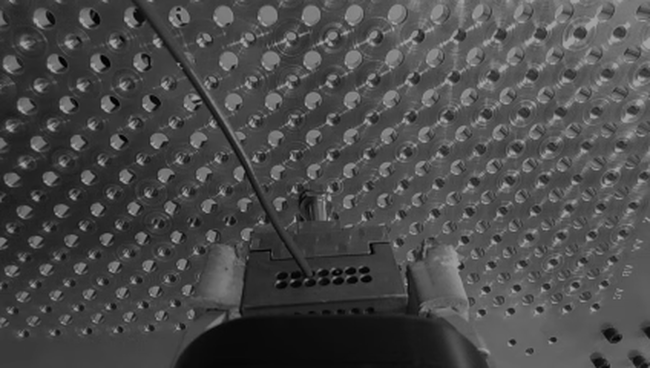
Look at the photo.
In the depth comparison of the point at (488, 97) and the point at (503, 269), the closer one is the point at (488, 97).
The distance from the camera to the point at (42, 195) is 0.250m.
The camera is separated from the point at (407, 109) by 0.238m.
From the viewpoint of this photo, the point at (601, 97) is 0.240m away.
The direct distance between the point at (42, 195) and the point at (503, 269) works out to 0.273m.
